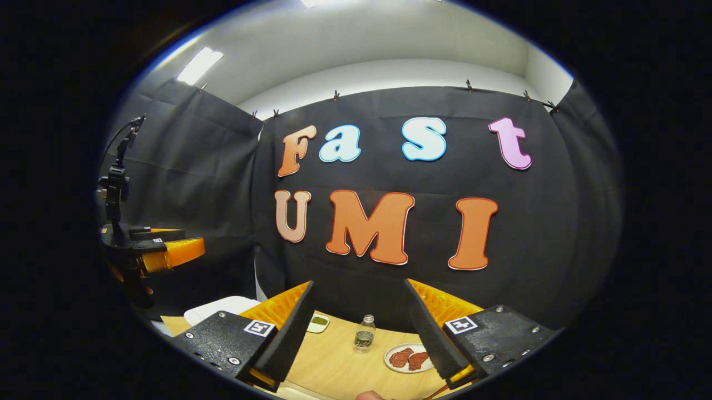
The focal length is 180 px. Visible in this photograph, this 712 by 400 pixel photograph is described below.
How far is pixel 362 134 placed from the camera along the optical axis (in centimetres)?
74.0

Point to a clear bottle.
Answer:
(364, 335)

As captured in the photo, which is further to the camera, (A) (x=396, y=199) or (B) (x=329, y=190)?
(B) (x=329, y=190)

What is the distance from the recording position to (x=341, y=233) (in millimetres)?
718

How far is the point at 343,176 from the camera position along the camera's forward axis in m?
0.742

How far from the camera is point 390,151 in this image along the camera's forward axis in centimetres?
68.0

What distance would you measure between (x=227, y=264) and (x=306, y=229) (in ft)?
1.967

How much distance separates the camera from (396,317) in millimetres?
585

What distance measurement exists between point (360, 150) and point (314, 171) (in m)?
0.247

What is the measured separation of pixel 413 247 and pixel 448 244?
13.3cm

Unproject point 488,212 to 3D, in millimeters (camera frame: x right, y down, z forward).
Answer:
(464, 40, 507)

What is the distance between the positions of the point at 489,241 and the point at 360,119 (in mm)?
811

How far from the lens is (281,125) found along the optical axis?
0.987m

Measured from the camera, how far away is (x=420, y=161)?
629mm

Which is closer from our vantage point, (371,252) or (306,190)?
(371,252)

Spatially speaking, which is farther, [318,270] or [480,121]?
[318,270]

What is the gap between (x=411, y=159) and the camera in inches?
25.27

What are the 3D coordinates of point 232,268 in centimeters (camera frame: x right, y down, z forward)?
(-76.8, 45.5, 80.0)
